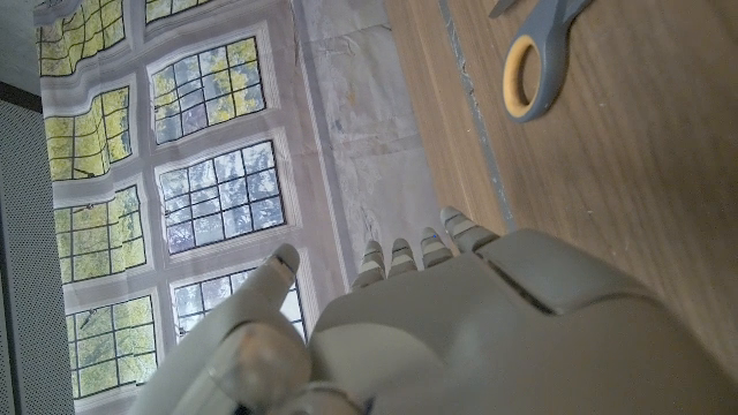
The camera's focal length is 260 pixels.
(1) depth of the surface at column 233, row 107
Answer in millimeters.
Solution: 548 mm.
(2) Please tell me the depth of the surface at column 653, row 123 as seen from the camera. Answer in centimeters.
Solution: The surface at column 653, row 123 sits about 10.0 cm away.
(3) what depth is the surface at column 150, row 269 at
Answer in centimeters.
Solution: It's 55.4 cm away.
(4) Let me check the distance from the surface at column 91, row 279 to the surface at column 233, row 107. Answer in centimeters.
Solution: Roughly 49.1 cm in a straight line.
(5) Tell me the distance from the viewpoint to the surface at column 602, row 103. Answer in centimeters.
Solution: Depth: 11.9 cm.
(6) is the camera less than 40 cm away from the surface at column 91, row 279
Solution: No.
